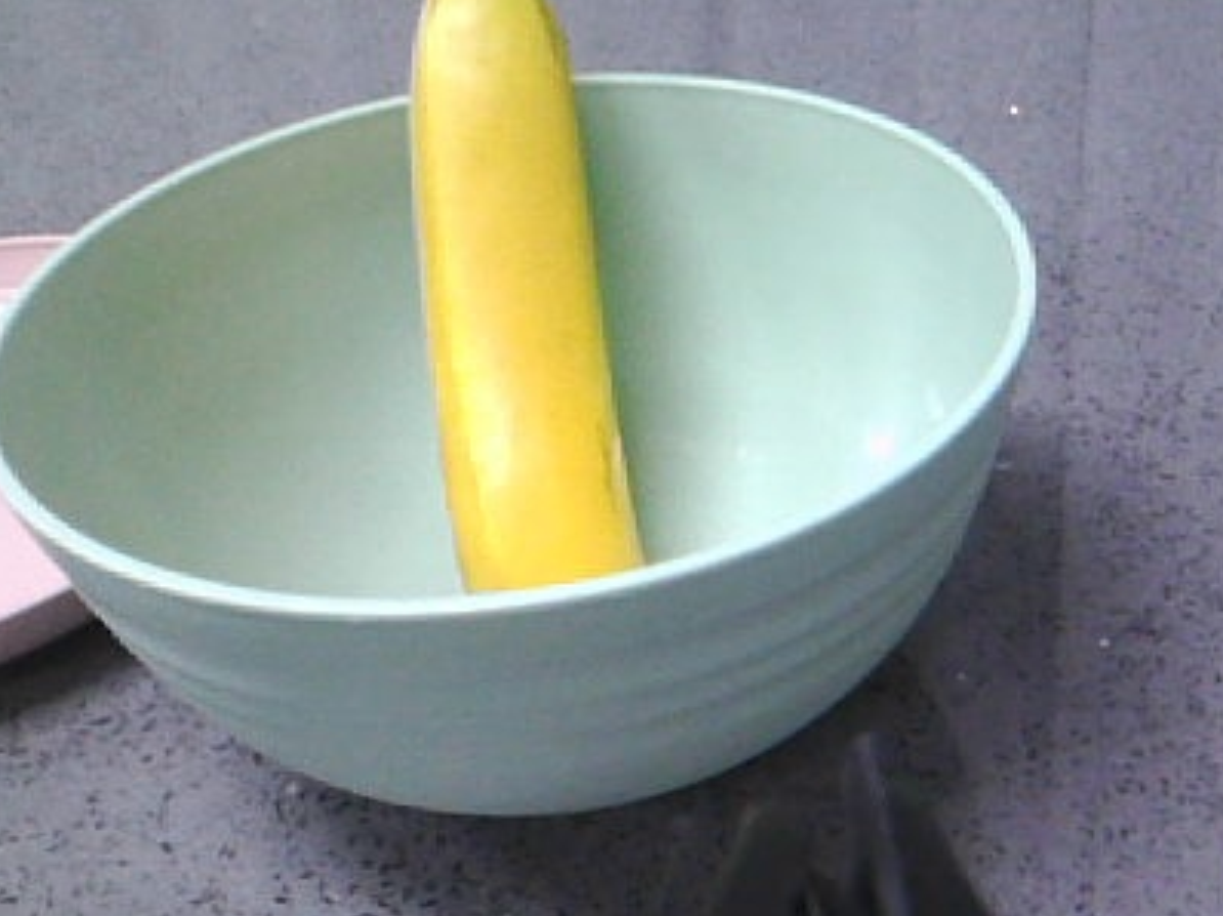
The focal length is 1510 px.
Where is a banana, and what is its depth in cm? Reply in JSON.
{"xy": [536, 474], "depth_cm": 32.2}
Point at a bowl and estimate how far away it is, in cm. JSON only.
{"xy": [201, 404], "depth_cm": 33.9}
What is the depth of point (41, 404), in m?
0.289
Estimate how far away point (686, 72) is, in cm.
63.2
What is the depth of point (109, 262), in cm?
32.0
